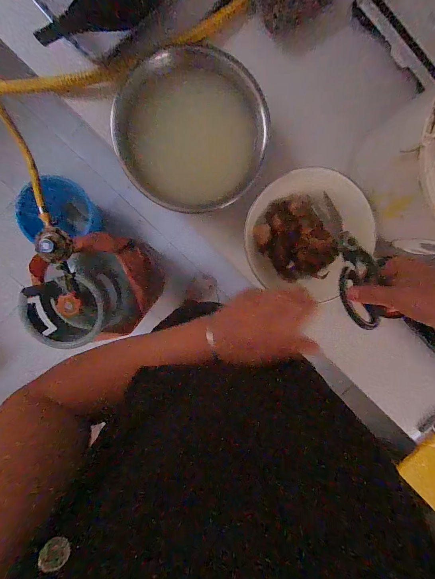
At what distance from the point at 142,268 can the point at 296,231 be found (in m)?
0.506

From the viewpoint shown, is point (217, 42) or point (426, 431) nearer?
point (217, 42)

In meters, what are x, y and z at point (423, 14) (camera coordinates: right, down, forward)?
(0.336, -0.449, 0.445)

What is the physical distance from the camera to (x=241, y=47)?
431 millimetres

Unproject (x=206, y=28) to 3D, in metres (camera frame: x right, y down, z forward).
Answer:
(-0.017, -0.403, 0.421)

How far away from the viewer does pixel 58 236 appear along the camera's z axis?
650mm

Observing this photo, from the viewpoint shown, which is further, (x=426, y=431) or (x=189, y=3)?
(x=426, y=431)

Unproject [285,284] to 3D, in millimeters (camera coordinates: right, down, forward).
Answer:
(122, -8, 488)

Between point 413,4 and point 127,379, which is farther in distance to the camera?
point 413,4

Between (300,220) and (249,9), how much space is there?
33.0 centimetres

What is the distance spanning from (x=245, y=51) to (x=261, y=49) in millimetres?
25

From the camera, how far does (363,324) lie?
1.067 ft

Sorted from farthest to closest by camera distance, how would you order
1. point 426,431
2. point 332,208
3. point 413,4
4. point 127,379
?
point 426,431 > point 413,4 > point 332,208 > point 127,379

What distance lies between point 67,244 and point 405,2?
31.00 inches

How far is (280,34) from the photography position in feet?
1.414

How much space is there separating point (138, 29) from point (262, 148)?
10.29 inches

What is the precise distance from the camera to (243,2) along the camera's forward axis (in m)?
0.416

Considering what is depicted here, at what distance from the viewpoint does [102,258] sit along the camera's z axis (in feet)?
2.345

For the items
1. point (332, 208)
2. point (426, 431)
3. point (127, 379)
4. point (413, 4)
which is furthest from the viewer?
point (426, 431)

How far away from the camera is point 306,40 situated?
445 millimetres

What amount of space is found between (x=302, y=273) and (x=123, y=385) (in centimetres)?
34.0

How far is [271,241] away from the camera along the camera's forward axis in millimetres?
469

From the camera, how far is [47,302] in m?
0.653
